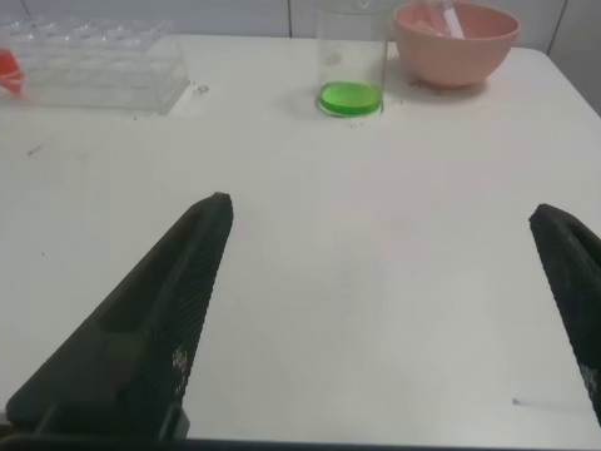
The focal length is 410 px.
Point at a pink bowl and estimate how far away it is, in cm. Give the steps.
Pixel: (448, 62)
Endpoints: (396, 42), (509, 48)
Span in pixels = √((509 - 396)² + (48 - 42)²) = 113 px
Physical span ≈ 12.8 cm
Depth = focal length · physical span / span in pixels = 410 · 12.8 / 113 = 46.4 cm
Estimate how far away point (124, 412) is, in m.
0.066
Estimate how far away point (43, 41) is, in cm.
42.6
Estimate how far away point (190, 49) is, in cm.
58.3
